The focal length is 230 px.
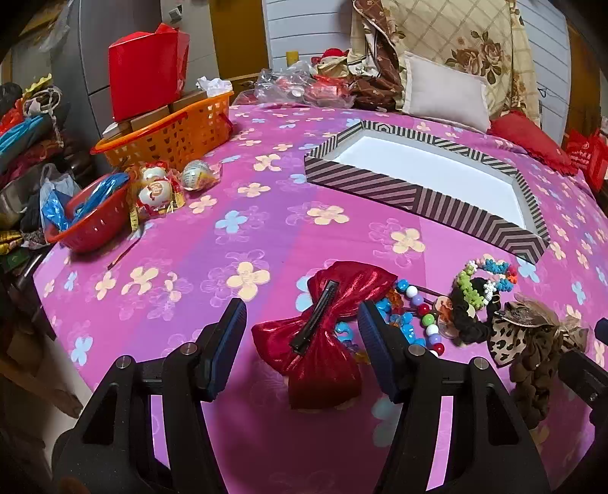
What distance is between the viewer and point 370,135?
417 millimetres

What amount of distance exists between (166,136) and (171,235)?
19.1cm

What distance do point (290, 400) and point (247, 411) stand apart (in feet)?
0.104

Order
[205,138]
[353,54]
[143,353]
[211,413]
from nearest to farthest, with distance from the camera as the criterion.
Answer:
[211,413]
[143,353]
[205,138]
[353,54]

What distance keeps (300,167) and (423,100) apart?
768 millimetres

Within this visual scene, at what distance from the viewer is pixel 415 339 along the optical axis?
14.6 cm

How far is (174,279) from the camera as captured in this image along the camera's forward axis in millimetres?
204

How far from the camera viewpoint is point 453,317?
138 millimetres

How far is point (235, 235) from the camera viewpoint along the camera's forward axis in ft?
0.800

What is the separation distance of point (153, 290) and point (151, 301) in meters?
0.014

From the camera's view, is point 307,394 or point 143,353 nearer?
point 307,394

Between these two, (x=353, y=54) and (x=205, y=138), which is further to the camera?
(x=353, y=54)

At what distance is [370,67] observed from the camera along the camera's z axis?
0.745 metres

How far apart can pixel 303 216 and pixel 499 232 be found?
0.224 m

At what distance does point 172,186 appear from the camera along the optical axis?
0.297 metres

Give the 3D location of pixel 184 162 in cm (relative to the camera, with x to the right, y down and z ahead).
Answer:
(-22.2, -16.3, 38.5)

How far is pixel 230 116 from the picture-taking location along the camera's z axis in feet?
1.992

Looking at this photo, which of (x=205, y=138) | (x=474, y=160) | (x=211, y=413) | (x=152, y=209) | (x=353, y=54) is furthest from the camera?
(x=353, y=54)

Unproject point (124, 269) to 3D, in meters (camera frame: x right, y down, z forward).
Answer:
(-0.208, 0.025, 0.218)

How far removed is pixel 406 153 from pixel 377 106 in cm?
57.9

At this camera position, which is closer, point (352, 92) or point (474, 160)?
point (474, 160)

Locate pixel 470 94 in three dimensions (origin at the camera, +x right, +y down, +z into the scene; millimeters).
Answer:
(727, -663, 636)

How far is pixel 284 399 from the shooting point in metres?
0.126
